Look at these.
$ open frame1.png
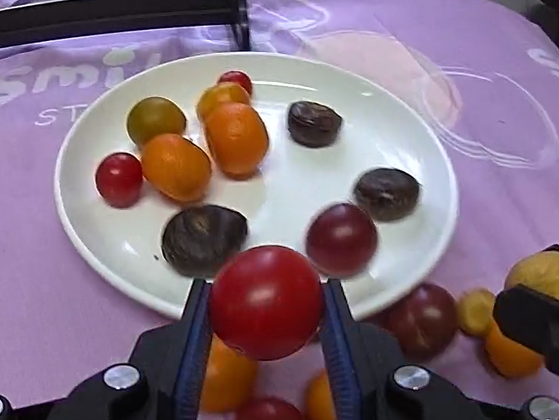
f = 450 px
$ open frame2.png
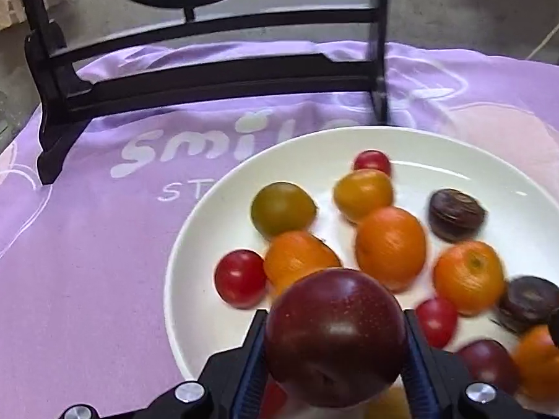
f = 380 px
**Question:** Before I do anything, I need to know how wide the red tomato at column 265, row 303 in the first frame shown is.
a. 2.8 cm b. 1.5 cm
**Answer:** a. 2.8 cm

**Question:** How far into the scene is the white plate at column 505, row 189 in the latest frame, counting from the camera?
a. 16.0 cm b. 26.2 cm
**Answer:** b. 26.2 cm

